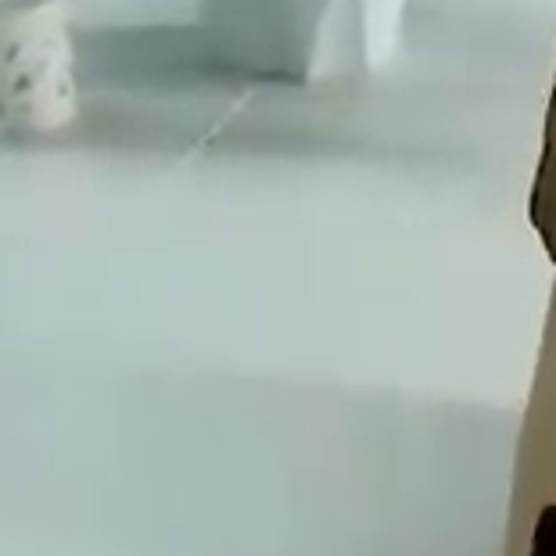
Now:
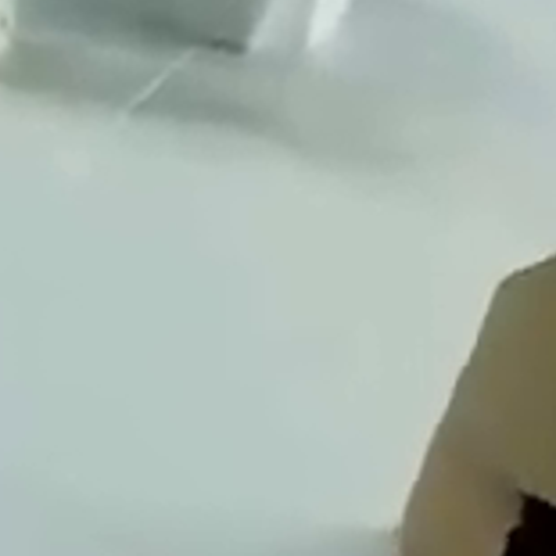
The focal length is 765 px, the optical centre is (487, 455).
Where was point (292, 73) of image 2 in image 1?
[355, 93]
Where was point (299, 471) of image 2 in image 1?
[390, 474]
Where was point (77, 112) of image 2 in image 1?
[145, 164]
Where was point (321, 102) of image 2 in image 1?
[384, 117]
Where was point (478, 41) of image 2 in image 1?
[538, 34]
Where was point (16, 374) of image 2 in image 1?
[107, 415]
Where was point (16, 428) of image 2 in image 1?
[111, 465]
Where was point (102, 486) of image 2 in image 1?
[196, 509]
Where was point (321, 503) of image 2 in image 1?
[413, 503]
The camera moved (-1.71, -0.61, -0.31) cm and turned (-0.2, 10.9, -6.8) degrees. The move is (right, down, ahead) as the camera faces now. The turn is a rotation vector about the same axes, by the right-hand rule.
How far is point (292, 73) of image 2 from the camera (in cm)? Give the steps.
Same point in image 1: (355, 93)
Lens distortion: too large to triangulate
Depth ≈ 40.5 cm
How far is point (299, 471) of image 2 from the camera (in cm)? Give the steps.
Same point in image 1: (390, 474)
Lens distortion: small
Corrected for the turn = (390, 474) rotated by (0.2, -10.9, 6.8) degrees = (235, 451)
Parallax in x = 235 - 299 = -64 px
Pixels from centre = 235 - 487 = -252 px
Depth = (focal length * move right - pixels from centre * move ahead) / parallax = (765 * (-1.71) - (-252) * (-0.31)) / (-64) = (-1308.15 - 78.12) / (-64) = -1386.27 / (-64) = 21.7 cm
